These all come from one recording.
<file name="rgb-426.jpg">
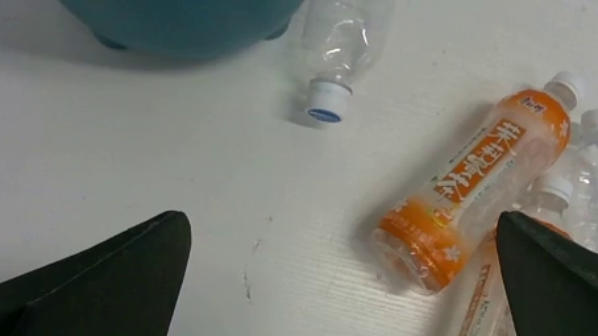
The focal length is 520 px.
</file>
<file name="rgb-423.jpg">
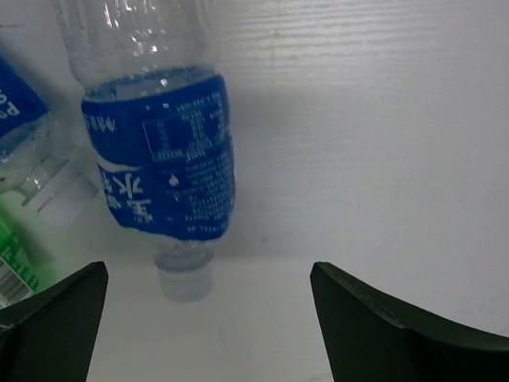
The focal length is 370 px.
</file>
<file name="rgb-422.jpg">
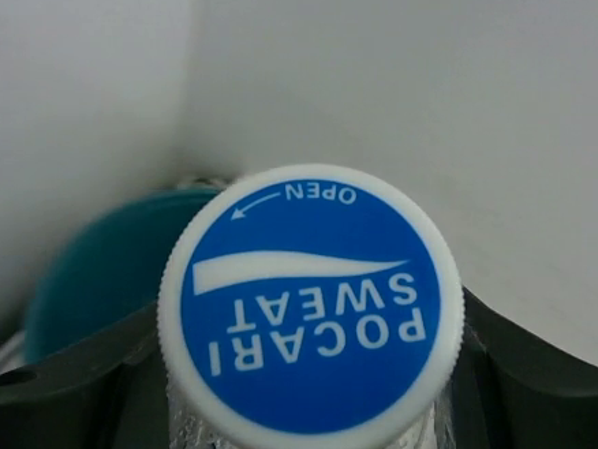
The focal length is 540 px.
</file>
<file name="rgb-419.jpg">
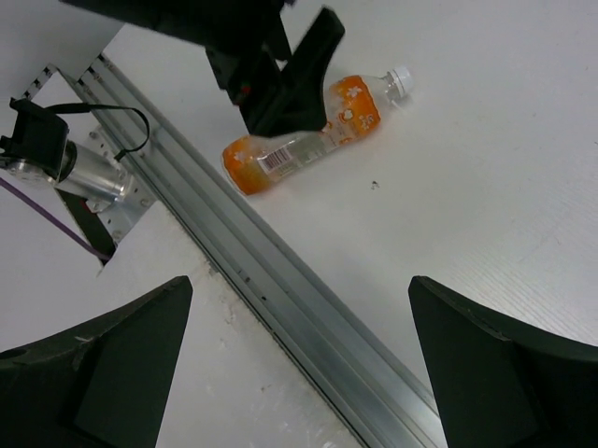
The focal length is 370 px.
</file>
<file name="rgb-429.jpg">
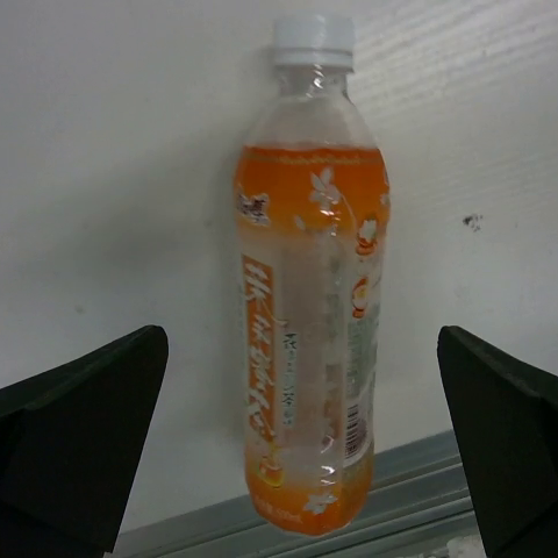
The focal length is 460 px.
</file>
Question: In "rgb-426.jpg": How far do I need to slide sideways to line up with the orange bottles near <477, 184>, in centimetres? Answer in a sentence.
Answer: The lateral offset of the orange bottles near <477, 184> from the gripper fingertips is 8.7cm to the right.

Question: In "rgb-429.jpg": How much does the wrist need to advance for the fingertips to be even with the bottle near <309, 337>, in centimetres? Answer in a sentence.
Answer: The remaining forward travel before the fingers are even with the bottle near <309, 337> is 2.0cm.

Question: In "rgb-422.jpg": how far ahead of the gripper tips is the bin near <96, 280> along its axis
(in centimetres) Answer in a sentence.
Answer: Depth-wise, along the approach, the bin near <96, 280> lies in front of the fingers by 14.7cm.

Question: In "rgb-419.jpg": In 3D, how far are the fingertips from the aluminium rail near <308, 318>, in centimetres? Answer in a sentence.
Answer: The Euclidean distance from the gripper fingertips to the aluminium rail near <308, 318> is 25.6cm.

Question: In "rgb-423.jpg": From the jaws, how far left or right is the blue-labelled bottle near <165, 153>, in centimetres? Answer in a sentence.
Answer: The arm's lateral step to align the jaws with the blue-labelled bottle near <165, 153> is 1.7cm to the left.

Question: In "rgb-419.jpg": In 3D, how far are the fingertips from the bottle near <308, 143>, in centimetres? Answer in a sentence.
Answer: The bottle near <308, 143> is located 26.9cm from the end effector's fingertips.

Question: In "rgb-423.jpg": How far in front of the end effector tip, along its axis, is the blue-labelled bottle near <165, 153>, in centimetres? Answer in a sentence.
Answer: Along where the gripper points, the separation between its tips and the blue-labelled bottle near <165, 153> is 3.6cm.

